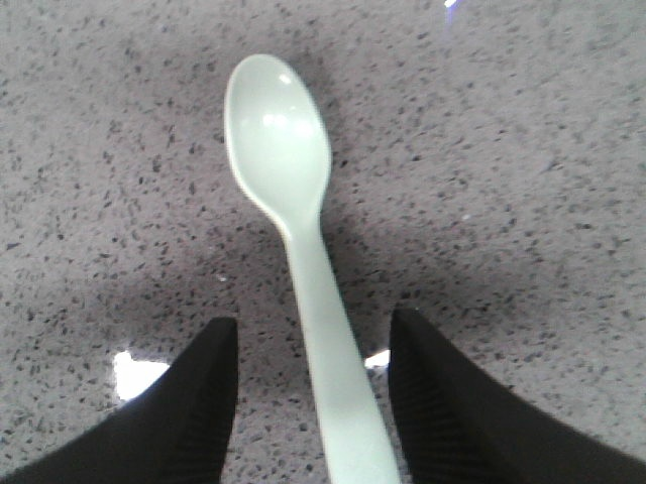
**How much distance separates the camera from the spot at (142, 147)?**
Maybe 6.4 inches.

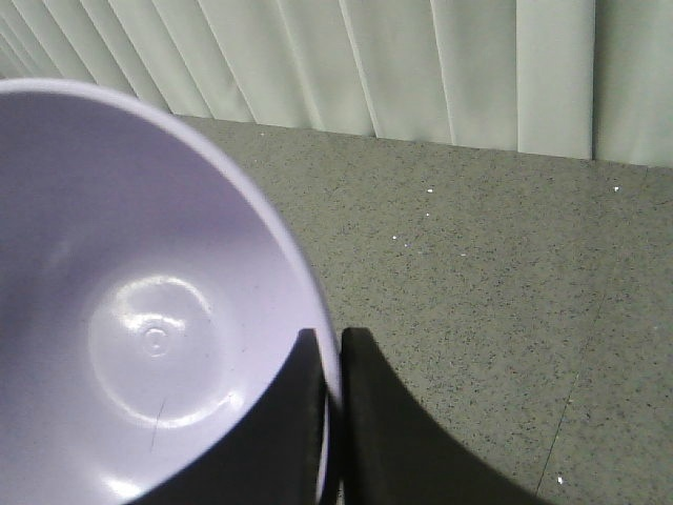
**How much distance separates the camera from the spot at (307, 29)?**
Maybe 30.1 inches.

